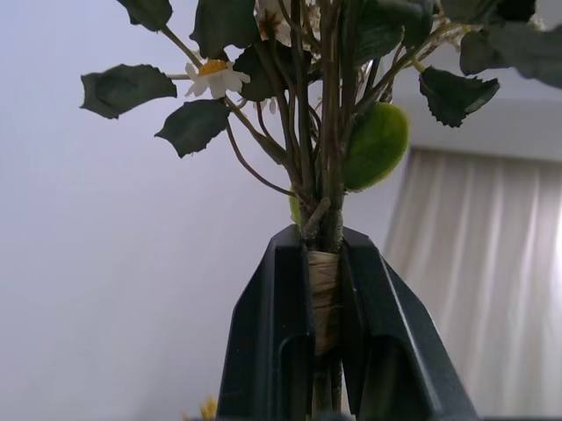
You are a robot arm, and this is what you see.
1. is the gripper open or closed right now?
closed around the stems
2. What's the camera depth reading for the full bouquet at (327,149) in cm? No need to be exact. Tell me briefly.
Roughly 9 centimeters.
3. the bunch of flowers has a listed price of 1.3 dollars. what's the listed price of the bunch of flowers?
1.3 dollars
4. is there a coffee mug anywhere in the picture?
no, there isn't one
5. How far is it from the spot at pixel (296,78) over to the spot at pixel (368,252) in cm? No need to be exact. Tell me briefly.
That's roughly 5 centimeters.
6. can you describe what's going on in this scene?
a dark gripper is holding a bunch of stems with green leaves and small white flowers with yellow centers. behind it there's a plain pale wall, with a light-colored curtain-like surface with vertical folds on the right.
